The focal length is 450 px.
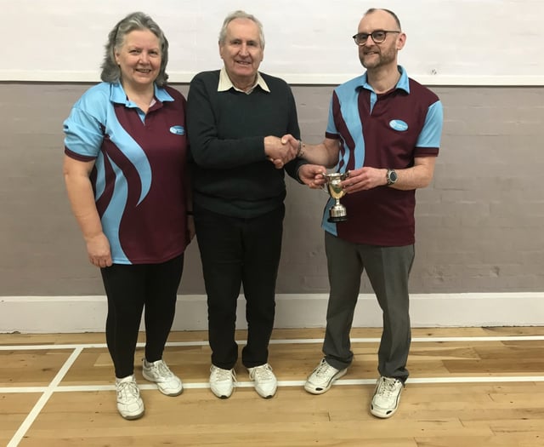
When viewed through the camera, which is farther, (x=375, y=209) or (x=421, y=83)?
(x=421, y=83)

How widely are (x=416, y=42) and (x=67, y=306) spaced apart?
253cm

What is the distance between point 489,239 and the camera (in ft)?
9.05

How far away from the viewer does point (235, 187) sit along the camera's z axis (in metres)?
1.89

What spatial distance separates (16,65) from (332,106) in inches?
68.0

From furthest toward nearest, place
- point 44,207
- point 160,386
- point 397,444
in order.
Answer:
point 44,207
point 160,386
point 397,444

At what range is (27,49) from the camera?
2414 millimetres

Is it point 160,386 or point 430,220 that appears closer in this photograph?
point 160,386

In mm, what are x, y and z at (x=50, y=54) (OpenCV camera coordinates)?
(-1190, -904, 2424)

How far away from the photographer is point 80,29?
2402mm

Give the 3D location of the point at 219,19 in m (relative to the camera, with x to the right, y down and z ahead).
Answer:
(-0.28, -1.10, 2.42)

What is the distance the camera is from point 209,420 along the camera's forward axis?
1.97m

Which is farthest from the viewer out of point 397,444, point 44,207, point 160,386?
point 44,207

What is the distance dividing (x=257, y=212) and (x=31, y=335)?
1.76 m

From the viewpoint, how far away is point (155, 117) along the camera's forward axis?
5.88 feet

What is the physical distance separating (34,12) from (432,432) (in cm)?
281

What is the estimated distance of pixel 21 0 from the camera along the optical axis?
2.36 m

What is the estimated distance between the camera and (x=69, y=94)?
2.48 metres

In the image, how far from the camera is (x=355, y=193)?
194 cm

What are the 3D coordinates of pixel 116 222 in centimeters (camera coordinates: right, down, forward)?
(-62, 0, 179)

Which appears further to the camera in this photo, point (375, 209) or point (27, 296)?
point (27, 296)

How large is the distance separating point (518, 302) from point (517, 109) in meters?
1.17

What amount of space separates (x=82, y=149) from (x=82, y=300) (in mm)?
1354
